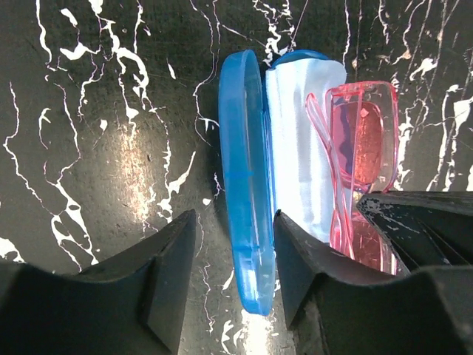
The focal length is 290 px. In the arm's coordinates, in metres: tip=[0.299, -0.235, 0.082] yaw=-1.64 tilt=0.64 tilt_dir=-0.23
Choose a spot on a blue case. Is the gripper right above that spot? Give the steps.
Blue case: pixel (247, 185)
Spot straight below the gripper: (233, 217)
Error right in the image ≈ 0.007 m
Error up in the image ≈ 0.018 m
Image right, in the arm's axes = (cos(yaw), sin(yaw)) = (cos(-1.64), sin(-1.64)) = (-0.069, -0.998)
Image up, in the arm's axes = (-sin(yaw), cos(yaw)) = (0.998, -0.069)
Move = error right · image right + error up · image up = 0.007 · (-0.069, -0.998) + 0.018 · (0.998, -0.069) = (0.017, -0.008) m
Target = tip + move = (0.299, -0.235) + (0.017, -0.008) = (0.316, -0.243) m
Length of the move = √(0.017² + (-0.008)²) = 0.019 m
Lined up (within 0.02 m)? 0.019 < 0.02, so yes
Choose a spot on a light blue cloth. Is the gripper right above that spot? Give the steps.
Light blue cloth: pixel (303, 148)
Spot straight below the gripper: (233, 217)
Error right in the image ≈ 0.049 m
Error up in the image ≈ 0.030 m
Image right, in the arm's axes = (cos(yaw), sin(yaw)) = (cos(-1.64), sin(-1.64)) = (-0.069, -0.998)
Image up, in the arm's axes = (-sin(yaw), cos(yaw)) = (0.998, -0.069)
Move = error right · image right + error up · image up = 0.049 · (-0.069, -0.998) + 0.030 · (0.998, -0.069) = (0.027, -0.051) m
Target = tip + move = (0.299, -0.235) + (0.027, -0.051) = (0.326, -0.286) m
Length of the move = √(0.027² + (-0.051)²) = 0.058 m
Lined up (within 0.02 m)? 0.058 ≥ 0.02, so no
